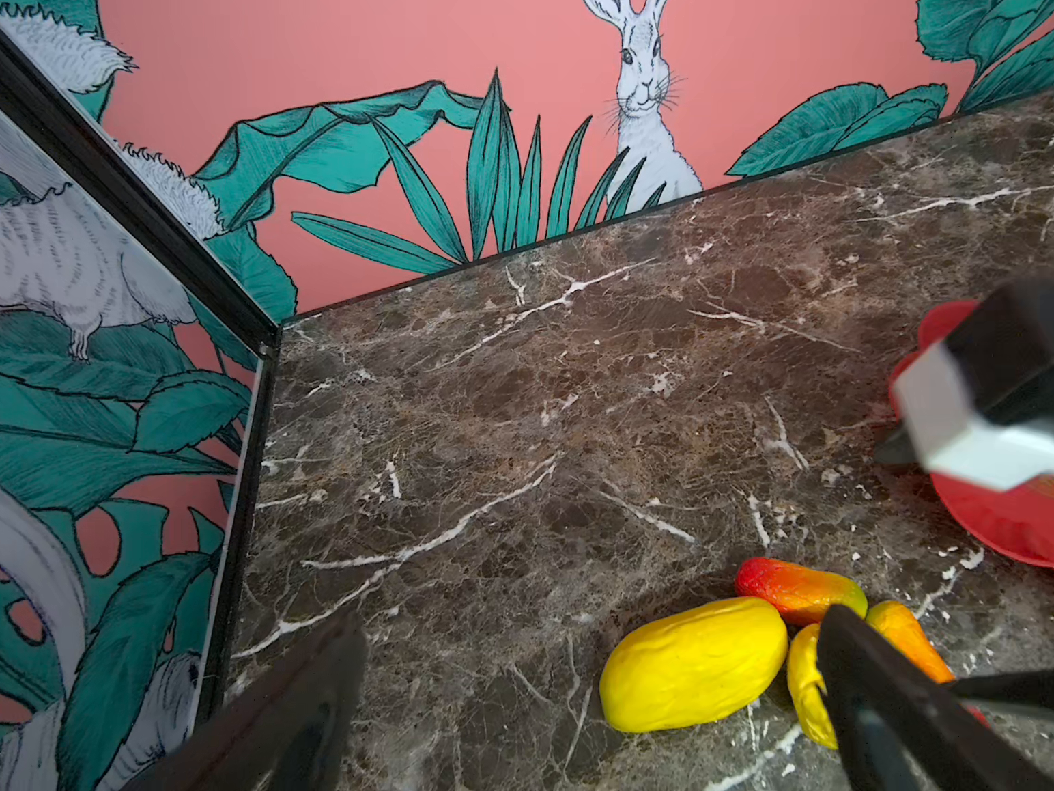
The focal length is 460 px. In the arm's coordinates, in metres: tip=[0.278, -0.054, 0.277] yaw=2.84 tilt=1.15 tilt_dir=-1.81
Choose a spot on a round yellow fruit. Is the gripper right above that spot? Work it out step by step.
Round yellow fruit: pixel (690, 667)
Going straight down, the gripper lands at: (641, 724)
Offset right in the image ≈ 0.033 m
Offset up in the image ≈ 0.025 m
Image right, in the arm's axes = (cos(yaw), sin(yaw)) = (cos(2.84), sin(2.84)) = (-0.955, 0.297)
Image up, in the arm's axes = (-sin(yaw), cos(yaw)) = (-0.297, -0.955)
Move = offset right · image right + offset up · image up = 0.033 · (-0.955, 0.297) + 0.025 · (-0.297, -0.955) = (-0.039, -0.014) m
Goal = tip + move = (0.278, -0.054) + (-0.039, -0.014) = (0.239, -0.068) m
Distance to move = √((-0.039)² + (-0.014)²) = 0.041 m
Lined up (within 0.02 m)? 0.041 ≥ 0.02, so no
